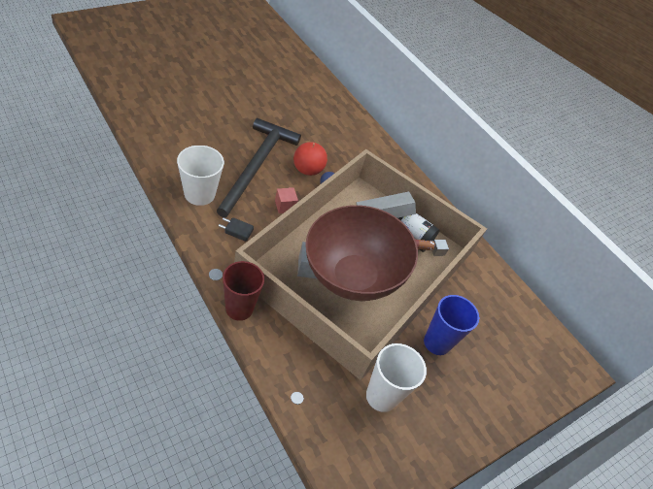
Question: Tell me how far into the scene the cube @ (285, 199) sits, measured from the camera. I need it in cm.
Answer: 115 cm

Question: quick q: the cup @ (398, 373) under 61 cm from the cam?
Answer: No

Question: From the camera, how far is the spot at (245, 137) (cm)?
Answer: 130 cm

